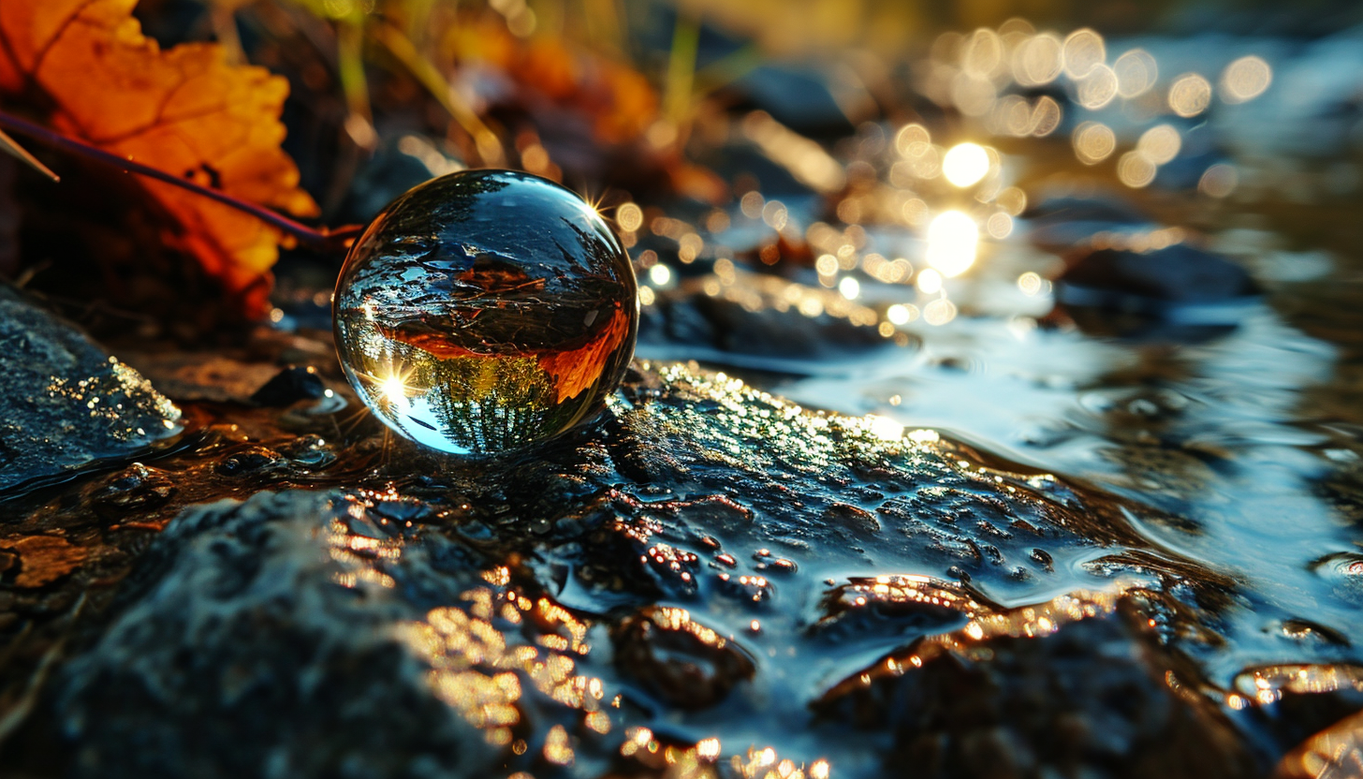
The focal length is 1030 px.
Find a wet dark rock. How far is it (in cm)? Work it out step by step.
Pixel: (751, 334)
Endpoints: (639, 324), (890, 345)
Apparent size = sqrt((890 - 639)^2 + (345 - 324)^2) = 252 px
Actual size ≈ 7.7 cm
Distance from the camera = focal length * actual size / apparent size = 1030 * 7.7 / 252 = 31.5 cm
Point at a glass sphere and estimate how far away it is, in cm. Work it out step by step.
Pixel: (486, 313)
Endpoints: (335, 337), (636, 286)
Apparent size = sqrt((636 - 335)^2 + (337 - 286)^2) = 305 px
Actual size ≈ 5.9 cm
Distance from the camera = focal length * actual size / apparent size = 1030 * 5.9 / 305 = 19.9 cm
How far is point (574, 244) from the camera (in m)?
0.201
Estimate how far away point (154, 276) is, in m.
0.273
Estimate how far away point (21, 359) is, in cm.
21.3
